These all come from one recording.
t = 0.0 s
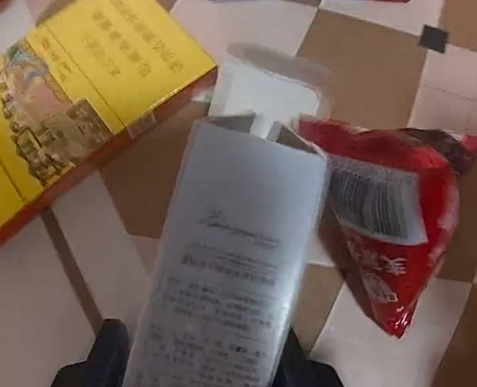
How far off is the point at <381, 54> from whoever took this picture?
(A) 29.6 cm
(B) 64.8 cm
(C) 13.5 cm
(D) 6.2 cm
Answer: C
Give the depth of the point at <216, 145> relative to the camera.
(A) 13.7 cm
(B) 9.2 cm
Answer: B
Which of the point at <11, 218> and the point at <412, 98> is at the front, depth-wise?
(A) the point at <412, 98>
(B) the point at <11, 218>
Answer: B
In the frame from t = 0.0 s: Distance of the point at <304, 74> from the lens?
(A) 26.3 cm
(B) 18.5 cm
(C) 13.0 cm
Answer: C
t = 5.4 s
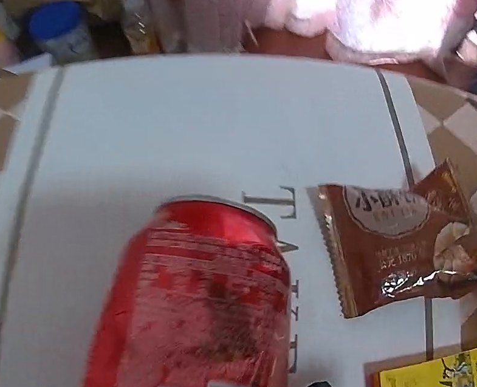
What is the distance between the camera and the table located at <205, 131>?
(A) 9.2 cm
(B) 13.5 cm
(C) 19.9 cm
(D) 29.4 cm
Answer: C
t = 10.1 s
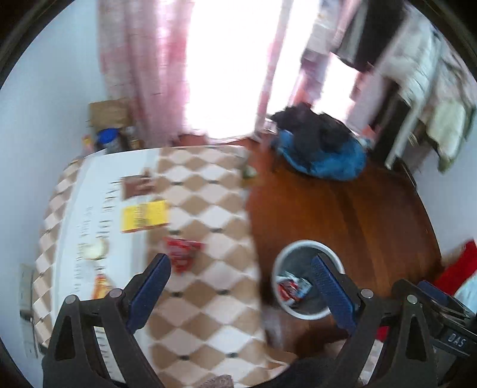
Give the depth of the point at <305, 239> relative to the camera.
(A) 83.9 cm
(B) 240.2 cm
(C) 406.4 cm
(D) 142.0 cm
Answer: A
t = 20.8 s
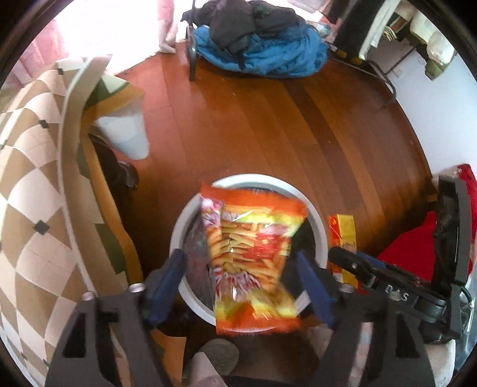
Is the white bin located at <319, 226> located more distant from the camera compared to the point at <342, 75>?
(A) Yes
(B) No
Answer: B
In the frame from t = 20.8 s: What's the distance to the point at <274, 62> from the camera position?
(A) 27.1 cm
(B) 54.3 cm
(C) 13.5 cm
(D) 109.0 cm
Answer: B
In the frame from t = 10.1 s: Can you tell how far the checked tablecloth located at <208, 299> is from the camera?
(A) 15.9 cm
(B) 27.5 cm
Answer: B
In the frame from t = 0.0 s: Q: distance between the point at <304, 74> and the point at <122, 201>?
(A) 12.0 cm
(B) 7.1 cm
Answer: B
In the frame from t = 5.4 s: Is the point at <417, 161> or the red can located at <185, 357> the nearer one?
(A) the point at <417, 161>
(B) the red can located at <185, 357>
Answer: B
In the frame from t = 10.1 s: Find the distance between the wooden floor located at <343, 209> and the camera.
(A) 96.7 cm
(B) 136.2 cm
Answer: A
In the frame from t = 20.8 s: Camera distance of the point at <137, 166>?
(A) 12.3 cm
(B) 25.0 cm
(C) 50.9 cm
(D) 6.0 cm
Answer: C
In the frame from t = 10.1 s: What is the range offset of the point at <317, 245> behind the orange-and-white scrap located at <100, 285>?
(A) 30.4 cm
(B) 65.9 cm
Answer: A
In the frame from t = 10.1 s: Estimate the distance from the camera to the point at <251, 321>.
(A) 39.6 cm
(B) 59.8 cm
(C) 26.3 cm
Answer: C
